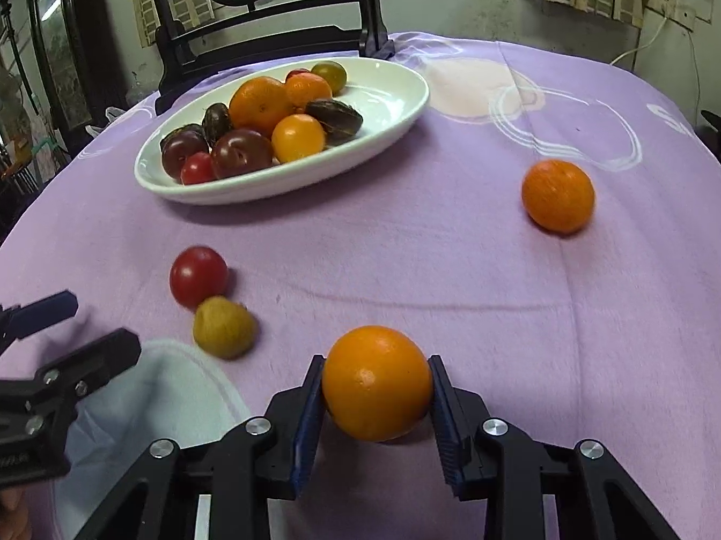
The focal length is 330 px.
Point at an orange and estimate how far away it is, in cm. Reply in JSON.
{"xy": [377, 384], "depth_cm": 9.3}
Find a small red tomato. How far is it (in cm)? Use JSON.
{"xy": [198, 272], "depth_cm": 13.8}
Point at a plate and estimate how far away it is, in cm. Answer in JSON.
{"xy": [389, 94], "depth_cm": 26.7}
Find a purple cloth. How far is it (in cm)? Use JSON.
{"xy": [648, 333], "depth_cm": 12.1}
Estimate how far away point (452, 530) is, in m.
0.089
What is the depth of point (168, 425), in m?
0.118
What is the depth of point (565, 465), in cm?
6.3
